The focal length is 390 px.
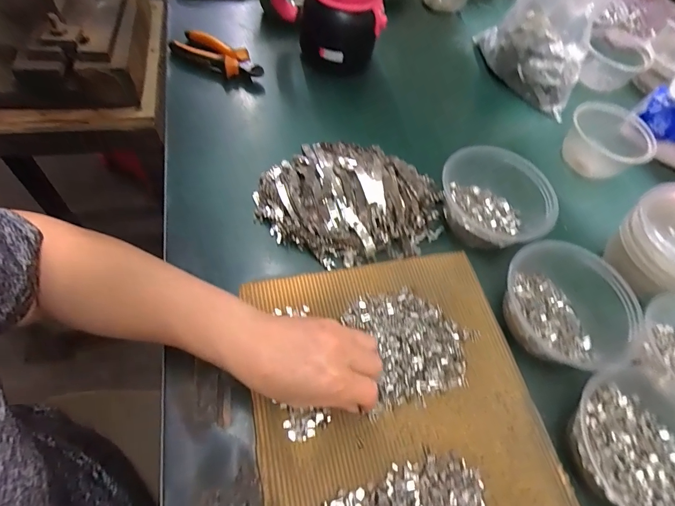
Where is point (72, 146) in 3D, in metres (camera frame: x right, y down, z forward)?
(-0.359, -0.145, 0.526)

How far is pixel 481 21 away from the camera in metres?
0.778

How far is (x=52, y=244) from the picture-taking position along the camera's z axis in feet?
1.011

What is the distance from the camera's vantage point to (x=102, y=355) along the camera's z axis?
101.6 cm

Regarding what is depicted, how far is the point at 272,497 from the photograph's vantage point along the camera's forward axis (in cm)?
31.4

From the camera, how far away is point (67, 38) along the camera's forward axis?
45.4 cm

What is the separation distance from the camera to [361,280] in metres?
0.420

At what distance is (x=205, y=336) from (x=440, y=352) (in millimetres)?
222

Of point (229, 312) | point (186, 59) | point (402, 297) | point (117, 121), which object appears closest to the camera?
point (229, 312)

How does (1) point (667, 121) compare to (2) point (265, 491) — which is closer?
(2) point (265, 491)

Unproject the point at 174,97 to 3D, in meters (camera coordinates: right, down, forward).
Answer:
(-0.236, -0.226, 0.563)

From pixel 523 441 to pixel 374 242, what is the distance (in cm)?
24.3

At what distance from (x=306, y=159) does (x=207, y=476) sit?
1.061ft

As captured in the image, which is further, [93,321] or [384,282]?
[384,282]

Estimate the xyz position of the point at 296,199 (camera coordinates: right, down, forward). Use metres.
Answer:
(-0.046, -0.061, 0.440)

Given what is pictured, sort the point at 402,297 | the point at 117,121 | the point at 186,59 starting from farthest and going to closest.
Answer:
the point at 186,59 → the point at 117,121 → the point at 402,297

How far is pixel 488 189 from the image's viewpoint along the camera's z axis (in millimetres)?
502

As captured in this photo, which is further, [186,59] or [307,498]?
[186,59]

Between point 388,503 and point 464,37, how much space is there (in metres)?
0.717

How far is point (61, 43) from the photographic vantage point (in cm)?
45.4

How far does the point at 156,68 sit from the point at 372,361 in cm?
53.0

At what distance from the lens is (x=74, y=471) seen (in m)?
0.345

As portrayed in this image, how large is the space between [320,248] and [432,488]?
0.821 ft
